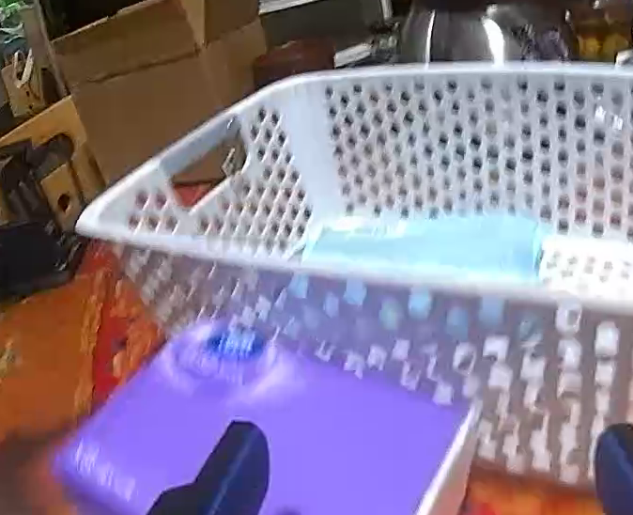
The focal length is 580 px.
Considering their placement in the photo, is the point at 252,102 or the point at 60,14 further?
the point at 60,14

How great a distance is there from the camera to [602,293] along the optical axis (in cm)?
13.8

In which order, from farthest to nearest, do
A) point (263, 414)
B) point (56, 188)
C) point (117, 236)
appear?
point (56, 188) > point (117, 236) > point (263, 414)

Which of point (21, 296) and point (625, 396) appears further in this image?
point (21, 296)

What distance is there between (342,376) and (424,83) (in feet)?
0.727

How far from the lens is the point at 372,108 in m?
0.383

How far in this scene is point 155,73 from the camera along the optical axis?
0.544 meters

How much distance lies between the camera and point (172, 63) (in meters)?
0.530

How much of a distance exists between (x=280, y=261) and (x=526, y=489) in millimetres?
145

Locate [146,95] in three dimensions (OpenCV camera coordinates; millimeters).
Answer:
(-179, -165, 563)

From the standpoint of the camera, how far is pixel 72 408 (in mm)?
357

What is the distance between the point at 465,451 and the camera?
18.4 centimetres

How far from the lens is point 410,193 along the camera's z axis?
15.67 inches

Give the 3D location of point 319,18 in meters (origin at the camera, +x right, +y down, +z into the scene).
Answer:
(-0.005, -0.270, 0.618)

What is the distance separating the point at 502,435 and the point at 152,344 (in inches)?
10.61

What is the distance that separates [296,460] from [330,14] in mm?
561

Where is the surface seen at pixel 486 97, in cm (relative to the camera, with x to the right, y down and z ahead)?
(10.2, -10.0, 33.6)

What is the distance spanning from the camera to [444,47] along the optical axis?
1.383ft

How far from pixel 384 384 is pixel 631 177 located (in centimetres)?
21.3

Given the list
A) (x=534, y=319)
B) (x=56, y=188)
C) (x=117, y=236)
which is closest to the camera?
(x=534, y=319)

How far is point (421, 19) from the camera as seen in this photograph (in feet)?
1.467

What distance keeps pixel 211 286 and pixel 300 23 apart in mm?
470

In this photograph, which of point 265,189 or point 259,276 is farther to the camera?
point 265,189
